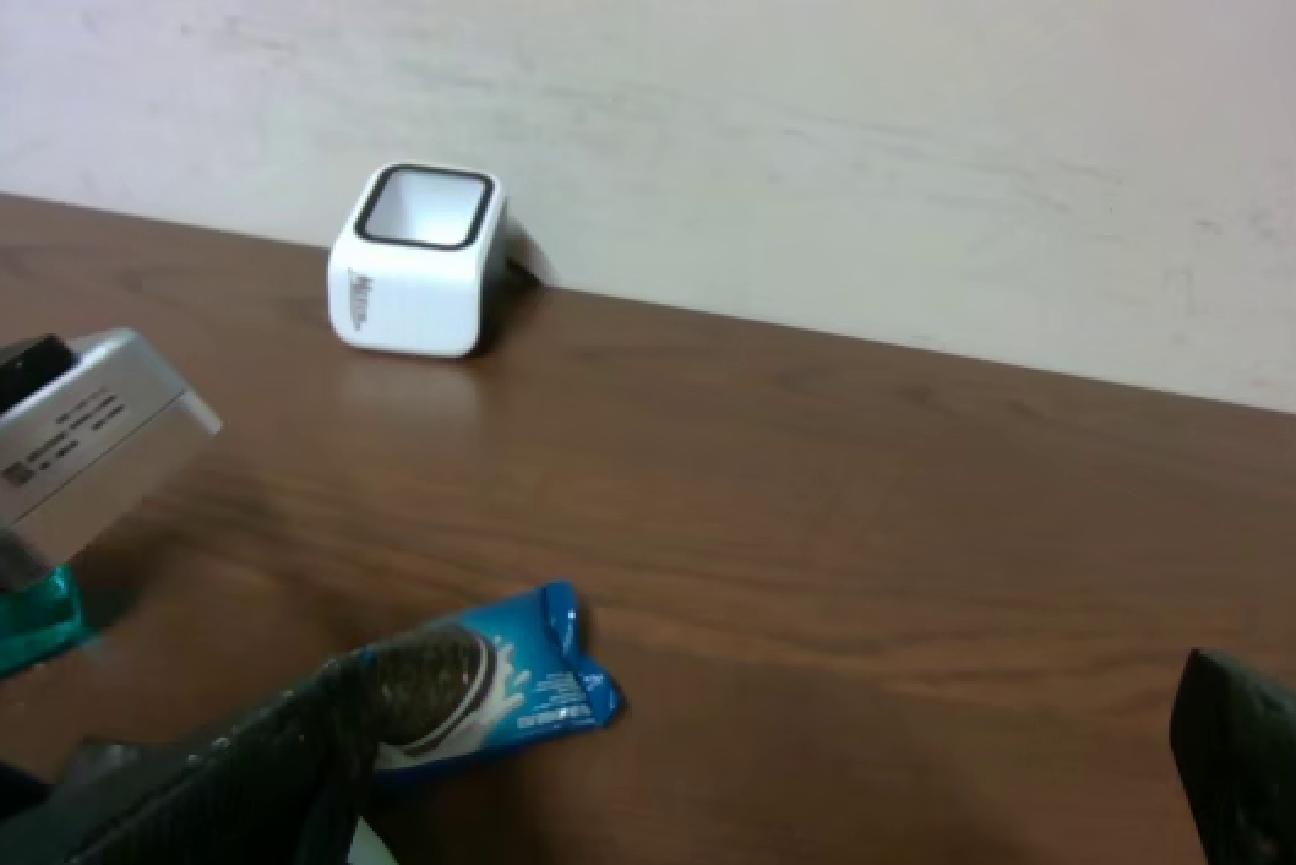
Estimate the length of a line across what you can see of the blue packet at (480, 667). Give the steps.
Real span ~ 4.7 cm
Endpoints: (466, 611), (502, 751)
Apparent span = sqrt((502 - 466)**2 + (751 - 611)**2) = 145 px
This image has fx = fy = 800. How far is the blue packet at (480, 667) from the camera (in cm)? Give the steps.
Depth = focal length * real span / apparent span = 800 * 4.7 / 145 = 25.9 cm
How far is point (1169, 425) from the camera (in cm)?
56.7
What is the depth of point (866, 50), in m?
0.517
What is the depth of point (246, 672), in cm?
27.9
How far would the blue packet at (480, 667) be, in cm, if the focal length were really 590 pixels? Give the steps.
Depth = focal length * real span / apparent span = 590 * 4.7 / 145 = 19.1 cm
